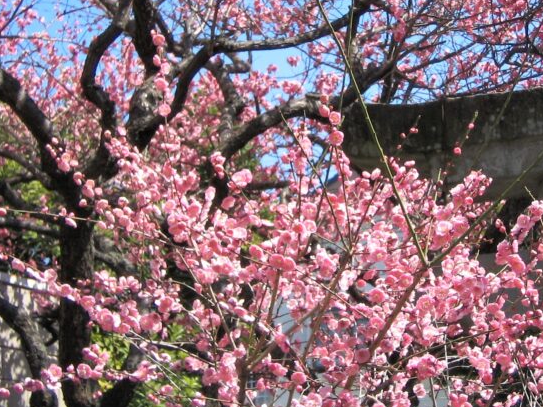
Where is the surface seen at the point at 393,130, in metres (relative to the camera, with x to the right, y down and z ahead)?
(0.62, -0.37, 4.72)

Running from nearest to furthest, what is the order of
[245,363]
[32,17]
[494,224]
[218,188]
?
[245,363], [494,224], [218,188], [32,17]

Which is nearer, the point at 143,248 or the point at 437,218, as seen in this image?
the point at 437,218

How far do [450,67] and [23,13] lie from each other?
4071 millimetres

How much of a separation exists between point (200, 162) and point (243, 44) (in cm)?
213

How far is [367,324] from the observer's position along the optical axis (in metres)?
4.02

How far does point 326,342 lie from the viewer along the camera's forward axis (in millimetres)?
4233

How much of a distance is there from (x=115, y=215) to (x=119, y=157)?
2.25ft

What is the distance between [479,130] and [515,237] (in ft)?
3.81

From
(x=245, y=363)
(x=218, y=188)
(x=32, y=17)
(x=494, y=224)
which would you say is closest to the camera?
(x=245, y=363)

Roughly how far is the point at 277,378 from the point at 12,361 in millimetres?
6948

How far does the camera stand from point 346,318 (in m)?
4.00

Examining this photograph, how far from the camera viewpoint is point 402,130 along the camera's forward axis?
471 cm

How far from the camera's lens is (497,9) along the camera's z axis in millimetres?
7601

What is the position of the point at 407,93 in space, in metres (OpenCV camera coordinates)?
(1.09, -0.88, 7.38)

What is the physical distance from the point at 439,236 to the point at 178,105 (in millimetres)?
3287

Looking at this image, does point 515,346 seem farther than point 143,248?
No

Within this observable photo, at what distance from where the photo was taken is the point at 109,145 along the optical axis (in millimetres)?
5329

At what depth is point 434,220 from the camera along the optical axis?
11.2ft

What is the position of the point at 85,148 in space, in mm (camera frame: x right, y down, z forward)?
(-1811, -544, 9235)

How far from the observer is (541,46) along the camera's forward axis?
7561mm

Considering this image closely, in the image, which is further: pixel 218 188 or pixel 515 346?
pixel 218 188

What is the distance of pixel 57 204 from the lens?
11219 mm
